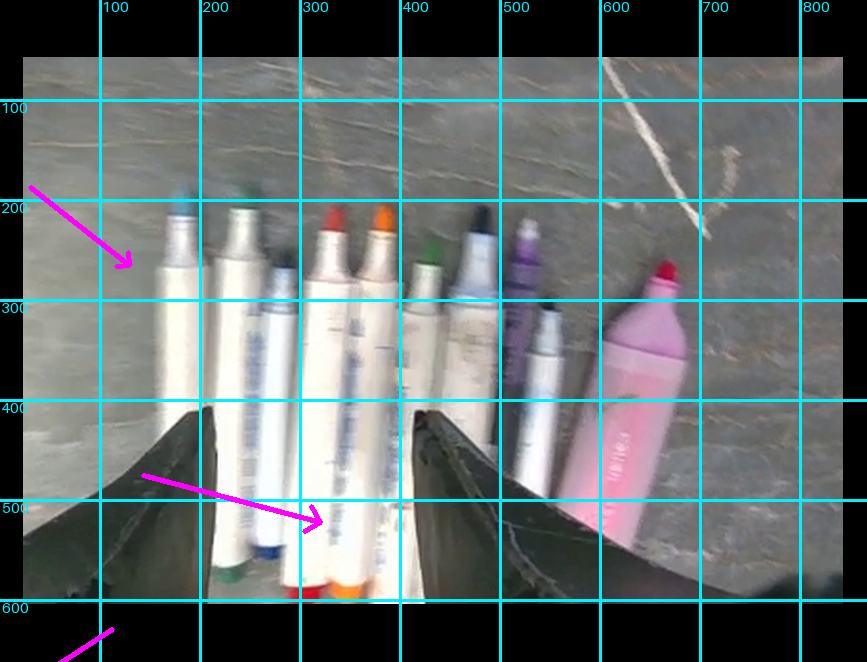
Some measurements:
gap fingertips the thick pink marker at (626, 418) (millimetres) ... 111
